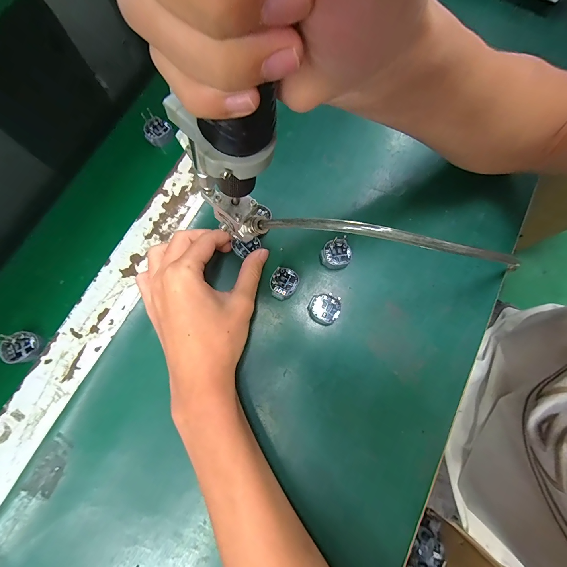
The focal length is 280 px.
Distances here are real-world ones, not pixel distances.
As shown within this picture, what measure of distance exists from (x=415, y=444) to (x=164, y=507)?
0.209 meters

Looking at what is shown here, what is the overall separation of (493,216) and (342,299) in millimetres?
174

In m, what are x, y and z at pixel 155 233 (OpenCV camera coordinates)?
(-0.125, -0.048, 0.277)

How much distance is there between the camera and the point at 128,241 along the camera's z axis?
27.6cm

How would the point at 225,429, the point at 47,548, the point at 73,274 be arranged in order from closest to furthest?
the point at 225,429
the point at 47,548
the point at 73,274

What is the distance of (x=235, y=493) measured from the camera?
18.1 centimetres

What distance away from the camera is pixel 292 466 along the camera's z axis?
0.233m

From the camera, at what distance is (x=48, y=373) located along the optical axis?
245 millimetres

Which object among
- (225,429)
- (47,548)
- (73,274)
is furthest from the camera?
(73,274)

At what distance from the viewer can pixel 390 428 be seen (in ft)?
0.785

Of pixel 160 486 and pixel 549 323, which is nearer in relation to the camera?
pixel 160 486

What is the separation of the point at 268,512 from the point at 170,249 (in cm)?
20.1

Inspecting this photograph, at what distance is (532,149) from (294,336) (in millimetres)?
240

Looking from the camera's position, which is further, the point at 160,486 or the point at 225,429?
the point at 160,486

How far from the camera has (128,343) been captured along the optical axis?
0.255 meters

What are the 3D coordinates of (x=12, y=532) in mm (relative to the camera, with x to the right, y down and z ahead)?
(-204, 187, 214)

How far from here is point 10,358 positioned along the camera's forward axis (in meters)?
0.248

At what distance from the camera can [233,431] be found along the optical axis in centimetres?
19.4

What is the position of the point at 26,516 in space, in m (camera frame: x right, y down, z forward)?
(-0.195, 0.177, 0.216)

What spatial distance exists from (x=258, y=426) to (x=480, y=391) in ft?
1.082

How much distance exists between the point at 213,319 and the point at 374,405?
15.5 cm

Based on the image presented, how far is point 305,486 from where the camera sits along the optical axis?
0.754 feet
